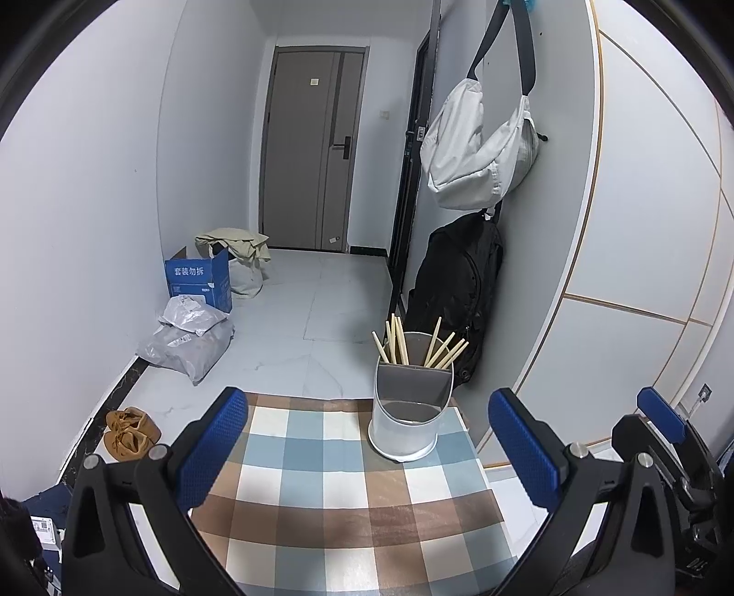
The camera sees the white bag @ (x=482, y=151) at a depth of 16 in.
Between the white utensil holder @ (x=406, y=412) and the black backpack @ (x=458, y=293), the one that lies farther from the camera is the black backpack.
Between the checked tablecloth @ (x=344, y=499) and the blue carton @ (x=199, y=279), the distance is 49 in.
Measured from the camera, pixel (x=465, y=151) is 19 in away.
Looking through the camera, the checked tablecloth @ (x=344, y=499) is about 13 in away.
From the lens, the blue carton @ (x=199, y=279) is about 47 in away.
